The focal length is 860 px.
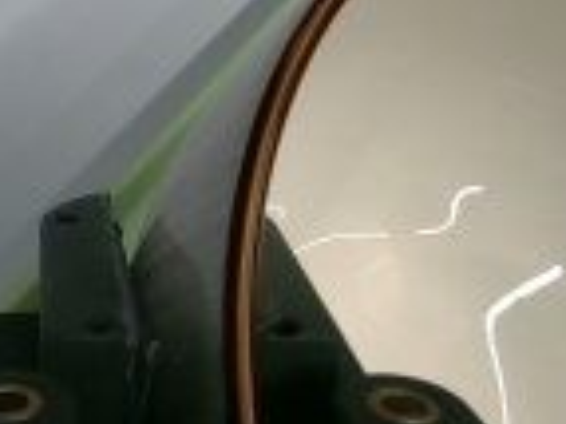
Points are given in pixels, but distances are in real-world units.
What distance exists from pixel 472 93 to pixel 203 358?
0.360ft

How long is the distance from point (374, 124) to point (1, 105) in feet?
0.254

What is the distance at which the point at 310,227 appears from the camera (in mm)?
173

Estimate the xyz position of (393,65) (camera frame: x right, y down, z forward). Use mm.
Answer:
(18, -25, 158)

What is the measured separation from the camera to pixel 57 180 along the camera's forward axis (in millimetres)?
178

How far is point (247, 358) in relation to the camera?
3.07 inches

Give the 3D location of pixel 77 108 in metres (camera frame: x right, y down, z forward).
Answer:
(-0.046, -0.023, 0.188)

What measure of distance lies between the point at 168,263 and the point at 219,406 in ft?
0.064

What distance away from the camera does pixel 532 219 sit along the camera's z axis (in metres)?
0.192

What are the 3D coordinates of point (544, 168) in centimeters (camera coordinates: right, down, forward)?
(5.0, -0.9, 18.9)

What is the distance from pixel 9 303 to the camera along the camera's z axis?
0.528ft

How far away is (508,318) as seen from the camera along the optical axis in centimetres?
19.6

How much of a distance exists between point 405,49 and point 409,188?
34 mm

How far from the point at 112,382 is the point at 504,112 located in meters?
0.122

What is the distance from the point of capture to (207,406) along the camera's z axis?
0.078 metres

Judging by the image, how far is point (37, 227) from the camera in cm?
17.1

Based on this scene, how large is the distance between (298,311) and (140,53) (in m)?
0.131

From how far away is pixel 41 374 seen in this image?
7.3 cm
